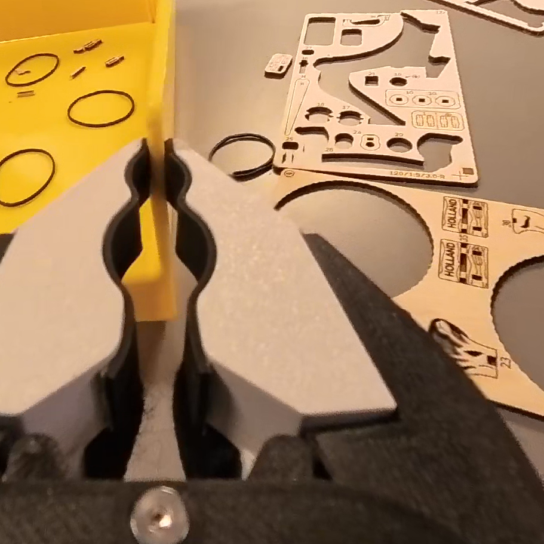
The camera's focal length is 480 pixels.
what is distance between pixel (499, 167) and pixel (3, 261)
(Unit: inches) Tell me briefly.
Estimated: 9.0 inches.
closer to camera: pixel (224, 473) or pixel (3, 261)? Answer in a sentence.
Pixel (3, 261) is the nearer one.
Is pixel (334, 28) more than 20 inches from where the picture was taken? Answer yes or no.
No
I'm trying to tell which is farther from the camera, pixel (14, 335) or pixel (499, 167). Answer in a sentence.
Pixel (499, 167) is the farther one.
Can you tell me which is farther away, pixel (423, 431) or pixel (357, 111)? Tell me briefly.
Pixel (357, 111), I'd say.
Judging from the image, how far is pixel (357, 111) from pixel (423, 431) (inches)? Tell me briefly.
Just about 8.8 inches.
What distance is there between pixel (224, 473) and pixel (14, 335) (inches)? Tell me briefly.
Close to 4.3 inches.
